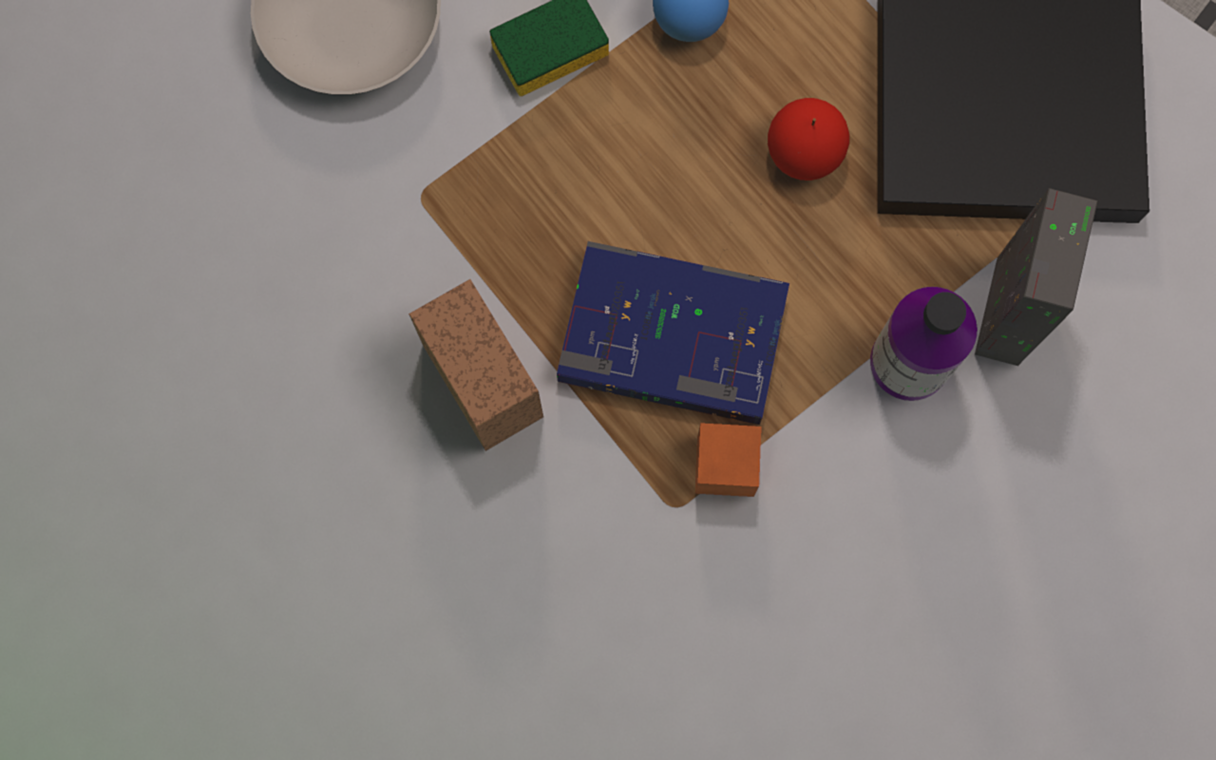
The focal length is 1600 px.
> In this picture, how far from the camera is the book in m?
Its depth is about 1.33 meters.
> Need depth of the sponge at pixel (549, 43) from the camera. [m]
1.39 meters.
> Could you estimate how far the bottle is from the camera in m?
Approximately 1.23 meters.
> Teleop here, how wide is the book so I can set the jaws in m?
0.12 meters or so.
> Would a ruler show the block at pixel (728, 460) as wider than 0.026 meters?
Yes.
> distance from camera to the block at pixel (728, 460) in m?
That's 1.28 meters.
